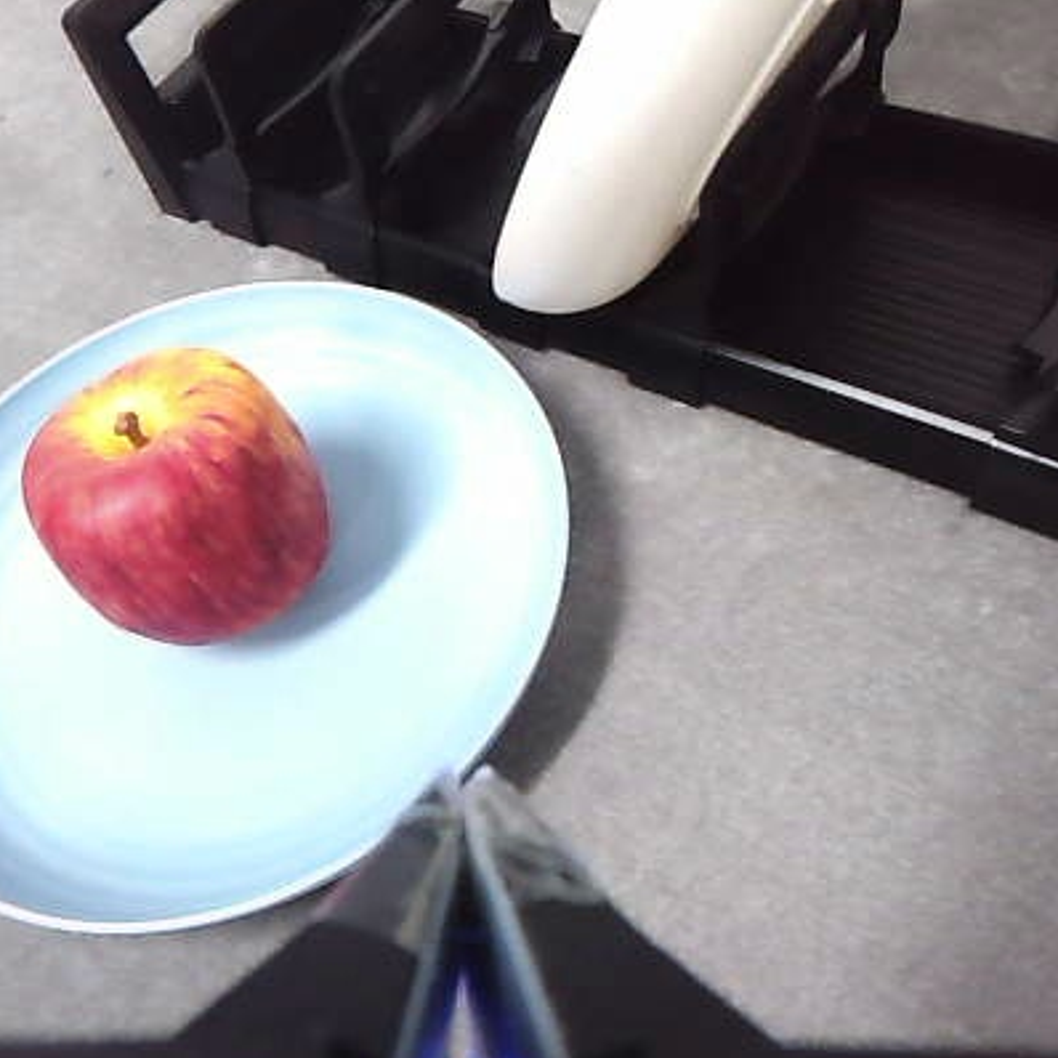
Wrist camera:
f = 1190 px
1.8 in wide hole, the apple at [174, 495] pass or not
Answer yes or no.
No
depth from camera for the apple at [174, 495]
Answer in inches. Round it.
11 in
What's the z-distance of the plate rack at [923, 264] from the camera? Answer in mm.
343 mm
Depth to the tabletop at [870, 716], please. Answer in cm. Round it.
28 cm
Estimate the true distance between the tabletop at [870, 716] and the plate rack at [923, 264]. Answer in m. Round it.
0.14 m
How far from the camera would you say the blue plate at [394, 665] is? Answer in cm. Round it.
31 cm
